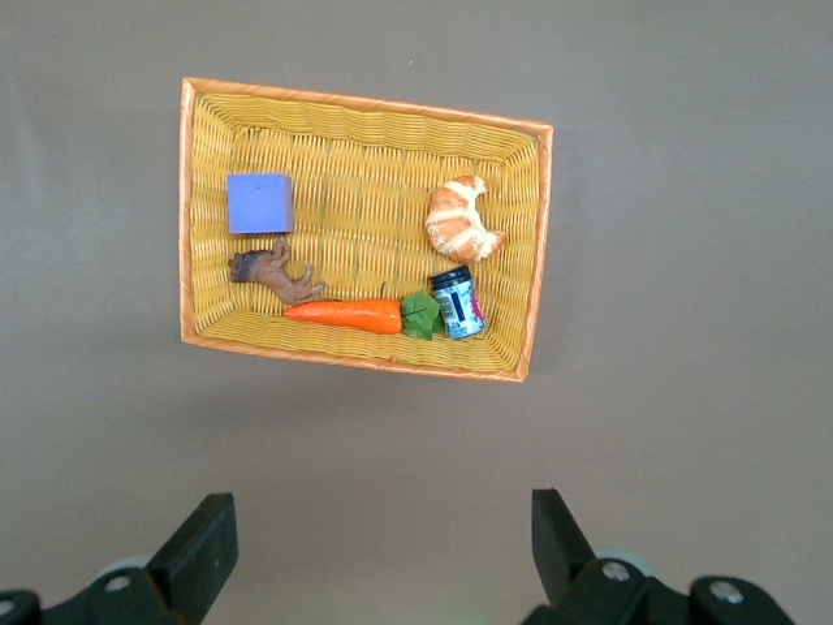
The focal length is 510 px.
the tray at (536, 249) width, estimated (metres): 0.396
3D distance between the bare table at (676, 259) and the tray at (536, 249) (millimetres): 192
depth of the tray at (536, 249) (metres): 0.559
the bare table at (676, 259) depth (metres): 0.613
